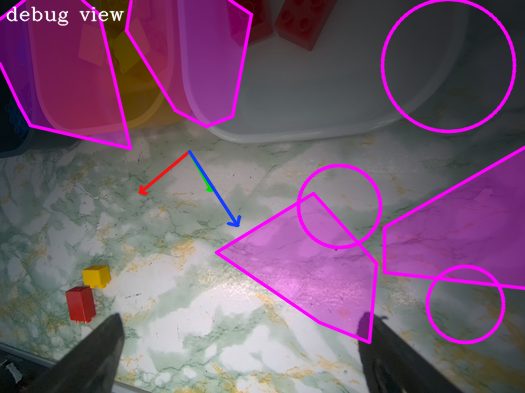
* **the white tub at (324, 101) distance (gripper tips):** 17.4 cm
